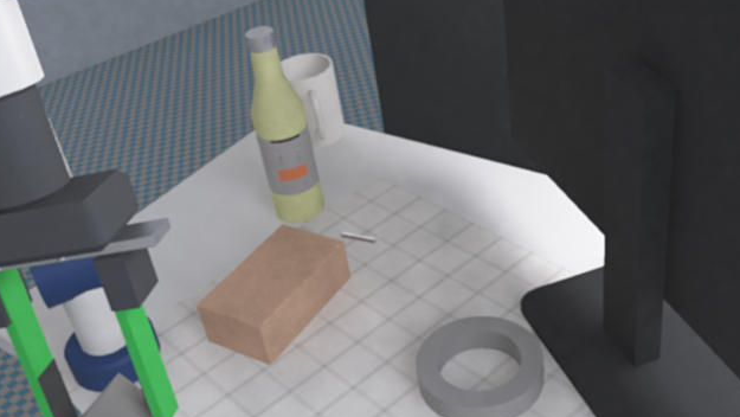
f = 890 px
the point at (285, 148) depth (mm) = 1001
the box @ (275, 293) depth (mm) = 878
the mug @ (316, 96) depth (mm) = 1131
